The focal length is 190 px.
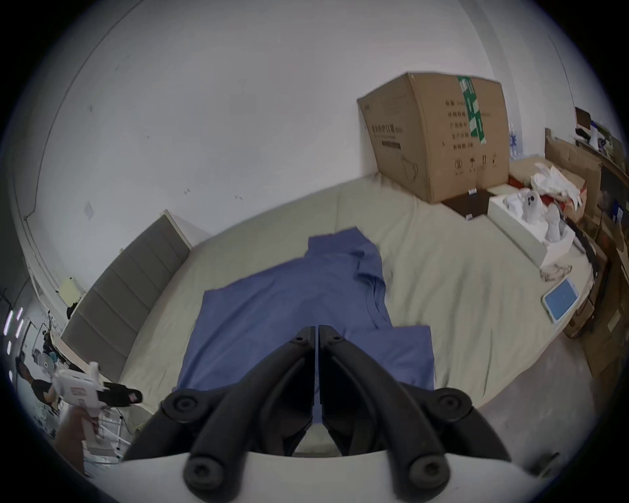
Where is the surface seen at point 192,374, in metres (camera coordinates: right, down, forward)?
(-0.335, 0.339, 0.367)

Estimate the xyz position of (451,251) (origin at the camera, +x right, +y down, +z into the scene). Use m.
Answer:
(0.370, -0.002, 0.415)

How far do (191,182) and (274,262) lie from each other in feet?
3.121

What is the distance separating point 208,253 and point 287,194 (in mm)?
629

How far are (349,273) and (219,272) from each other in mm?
589

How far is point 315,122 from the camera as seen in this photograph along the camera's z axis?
0.925m

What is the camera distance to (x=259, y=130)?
0.923 m

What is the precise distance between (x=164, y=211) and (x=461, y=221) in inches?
69.00

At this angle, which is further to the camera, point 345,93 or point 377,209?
point 345,93

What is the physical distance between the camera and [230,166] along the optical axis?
1.028 meters

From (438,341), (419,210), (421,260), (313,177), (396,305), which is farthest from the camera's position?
(313,177)

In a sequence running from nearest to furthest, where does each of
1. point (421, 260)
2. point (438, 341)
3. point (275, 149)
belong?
point (438, 341), point (421, 260), point (275, 149)

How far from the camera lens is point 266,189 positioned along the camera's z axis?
1141mm

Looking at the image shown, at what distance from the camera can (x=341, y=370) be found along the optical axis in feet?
0.222

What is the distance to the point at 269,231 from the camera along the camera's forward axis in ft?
2.995

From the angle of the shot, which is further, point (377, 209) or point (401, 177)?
point (401, 177)

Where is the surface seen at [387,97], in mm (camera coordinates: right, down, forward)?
(301, -639, 557)

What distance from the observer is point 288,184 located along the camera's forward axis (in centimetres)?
113.8

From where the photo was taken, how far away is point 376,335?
326 millimetres

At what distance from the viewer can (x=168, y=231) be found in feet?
3.539

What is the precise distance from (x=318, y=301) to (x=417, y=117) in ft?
2.174

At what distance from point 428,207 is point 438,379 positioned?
0.587 meters
